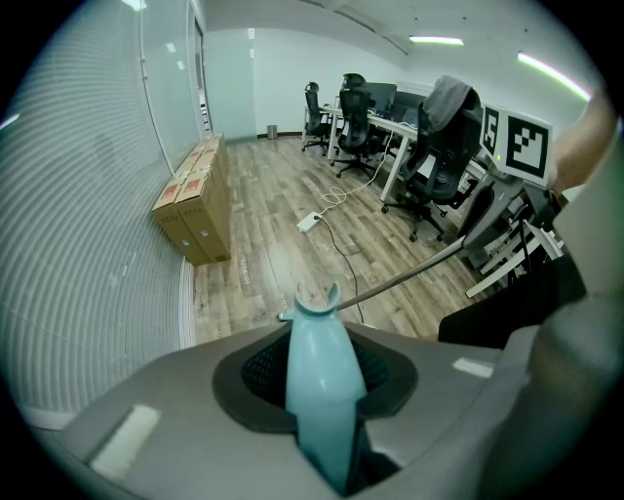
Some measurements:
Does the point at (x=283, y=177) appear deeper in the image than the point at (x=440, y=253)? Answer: Yes.
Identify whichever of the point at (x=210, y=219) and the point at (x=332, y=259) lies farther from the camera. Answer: The point at (x=332, y=259) is deeper.
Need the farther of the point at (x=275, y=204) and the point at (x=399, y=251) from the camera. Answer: The point at (x=275, y=204), by depth.
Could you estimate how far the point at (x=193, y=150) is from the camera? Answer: The depth is 101.4 cm.
